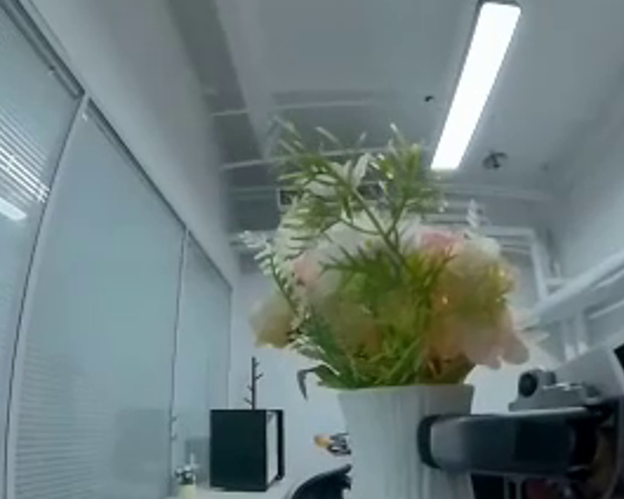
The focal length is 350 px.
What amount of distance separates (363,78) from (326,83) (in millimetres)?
276

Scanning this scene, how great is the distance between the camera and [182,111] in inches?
90.33

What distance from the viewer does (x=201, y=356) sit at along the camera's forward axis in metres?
2.32

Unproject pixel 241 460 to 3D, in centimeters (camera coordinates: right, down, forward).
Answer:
(-40.6, 120.3, 177.4)

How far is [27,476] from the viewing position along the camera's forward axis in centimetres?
71.9

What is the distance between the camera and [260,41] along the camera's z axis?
2.28 m

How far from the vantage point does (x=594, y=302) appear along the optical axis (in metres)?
2.54

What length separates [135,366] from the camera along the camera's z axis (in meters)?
1.47

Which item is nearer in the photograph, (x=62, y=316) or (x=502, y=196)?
(x=62, y=316)

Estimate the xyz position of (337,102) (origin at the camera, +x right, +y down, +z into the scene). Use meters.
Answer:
(0.194, -1.094, 2.644)

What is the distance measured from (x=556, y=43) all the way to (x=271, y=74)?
198.9 centimetres

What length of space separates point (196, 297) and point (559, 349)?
3.30m

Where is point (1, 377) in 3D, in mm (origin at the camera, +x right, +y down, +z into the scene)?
(-875, 316, 745)

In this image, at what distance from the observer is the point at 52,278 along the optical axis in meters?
1.03

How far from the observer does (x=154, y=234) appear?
181.8 cm

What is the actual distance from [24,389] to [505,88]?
329.3 centimetres

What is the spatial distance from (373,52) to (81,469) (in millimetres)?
2885

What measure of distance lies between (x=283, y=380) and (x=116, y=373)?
6.269 ft

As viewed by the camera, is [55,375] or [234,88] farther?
[234,88]

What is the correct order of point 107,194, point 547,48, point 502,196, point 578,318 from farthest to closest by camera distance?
point 502,196 → point 578,318 → point 547,48 → point 107,194

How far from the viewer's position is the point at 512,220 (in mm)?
3406

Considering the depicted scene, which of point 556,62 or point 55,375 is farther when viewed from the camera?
point 556,62

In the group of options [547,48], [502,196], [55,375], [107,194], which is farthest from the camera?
[502,196]
